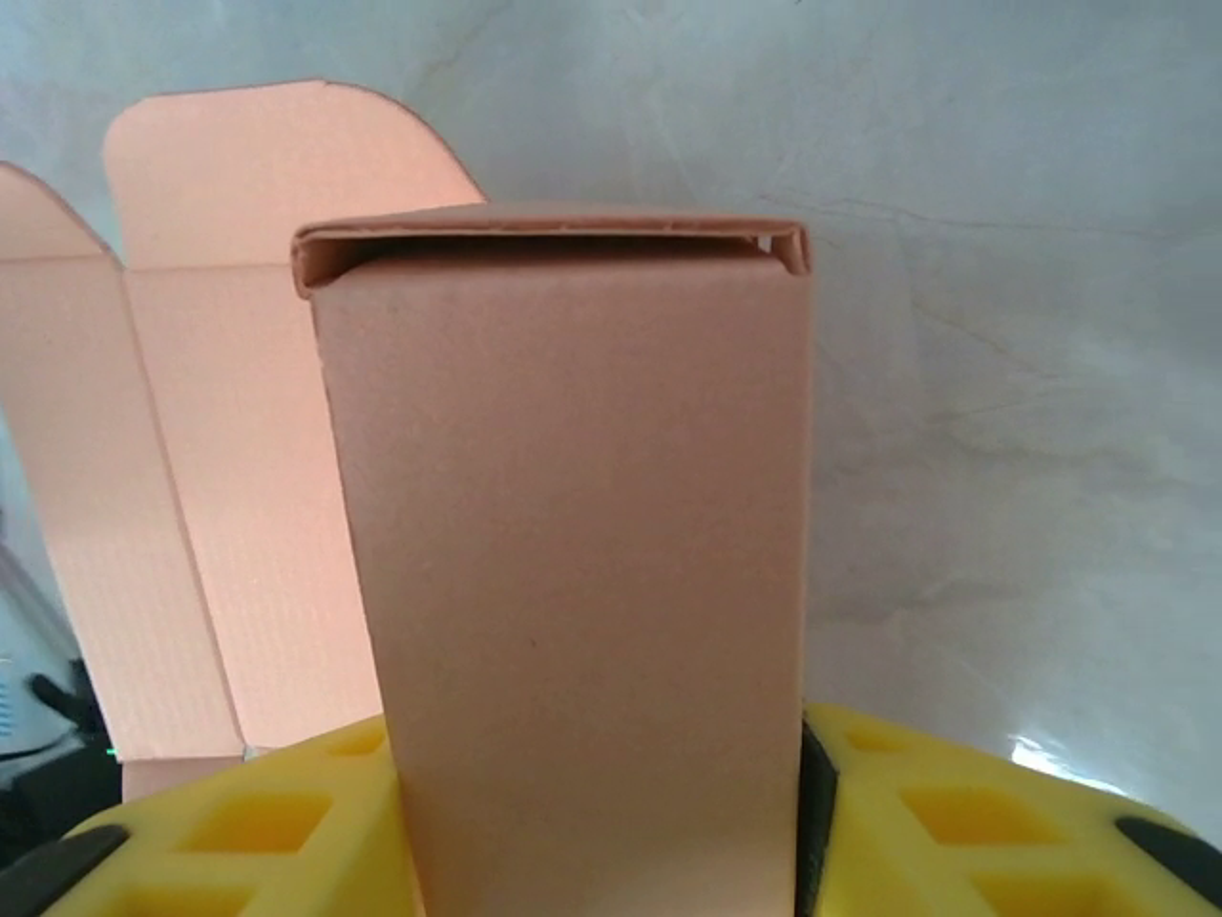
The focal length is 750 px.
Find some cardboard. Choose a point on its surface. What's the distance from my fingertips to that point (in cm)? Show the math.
Where the fingertips would meet: pixel (614, 744), depth ≈ 9.3 cm
Cardboard: pixel (569, 390), depth ≈ 6.2 cm
Ahead = object depth - fingertip depth = 6.2 - 9.3 = -3.1 cm
Right of the fingertips ≈ -0.4 cm
Down from the fingertips ≈ -4.1 cm
Straight-line distance = sqrt(ahead^2 + right^2 + down^2) = sqrt((-3.1)^2 + (-0.4)^2 + (-4.1)^2) = 5.2 cm
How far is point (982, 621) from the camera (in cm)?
14.8
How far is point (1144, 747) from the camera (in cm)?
13.5
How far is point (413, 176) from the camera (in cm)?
16.2
